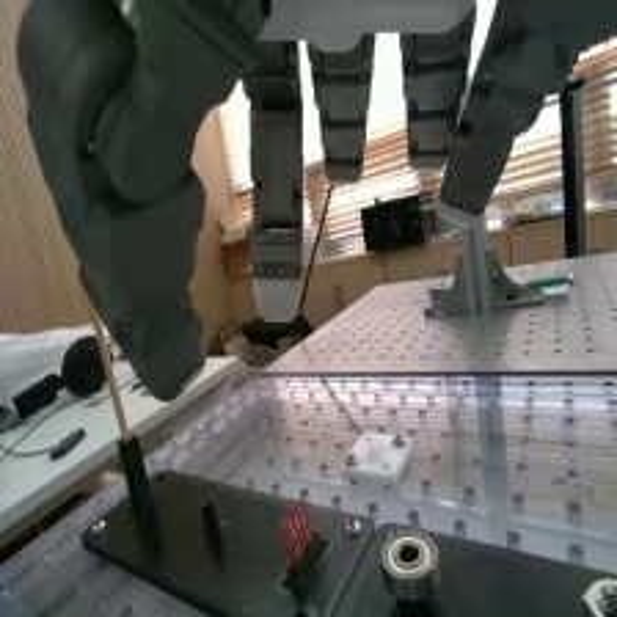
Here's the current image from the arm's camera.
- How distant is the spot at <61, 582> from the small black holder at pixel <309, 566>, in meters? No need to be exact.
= 0.17
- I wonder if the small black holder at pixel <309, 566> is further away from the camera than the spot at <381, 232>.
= Nope.
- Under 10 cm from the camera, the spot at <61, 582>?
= Nope.
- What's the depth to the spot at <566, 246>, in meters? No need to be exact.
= 1.74
